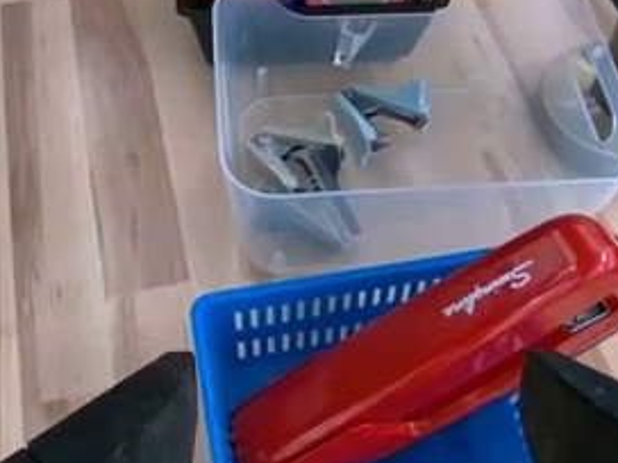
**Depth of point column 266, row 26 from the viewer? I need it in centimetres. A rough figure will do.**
42 centimetres

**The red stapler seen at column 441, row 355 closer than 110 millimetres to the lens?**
nope

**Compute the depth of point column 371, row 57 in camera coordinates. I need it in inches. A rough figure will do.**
18 inches

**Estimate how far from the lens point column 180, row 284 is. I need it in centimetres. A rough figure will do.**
38 centimetres

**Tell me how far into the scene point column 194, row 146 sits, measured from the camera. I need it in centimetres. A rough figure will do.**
43 centimetres

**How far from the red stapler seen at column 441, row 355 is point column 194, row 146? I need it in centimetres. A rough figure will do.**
22 centimetres

